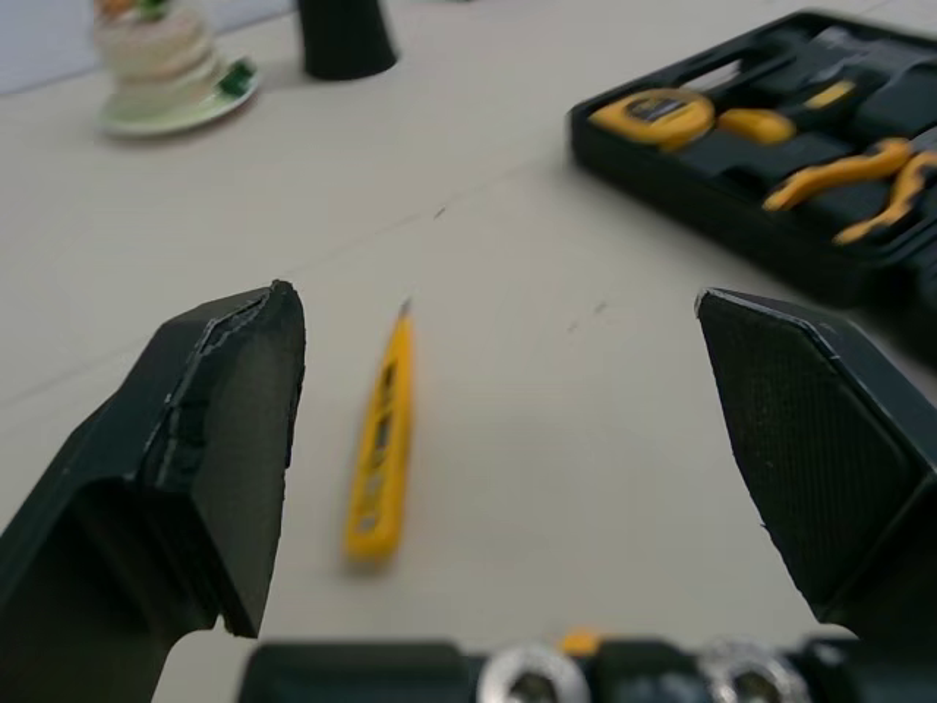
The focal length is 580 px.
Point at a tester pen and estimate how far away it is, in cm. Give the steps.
Location: (379, 440)
Endpoints: (362, 429), (411, 434)
Size in the image = √((411 − 362)² + (434 − 429)²) = 49 px
Real size ≈ 2.0 cm
Depth = focal length × real size ÷ size in the image = 580 × 2.0 ÷ 49 = 23.7 cm
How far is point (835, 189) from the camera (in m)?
0.272
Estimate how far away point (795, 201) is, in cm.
27.0
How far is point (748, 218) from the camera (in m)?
0.277
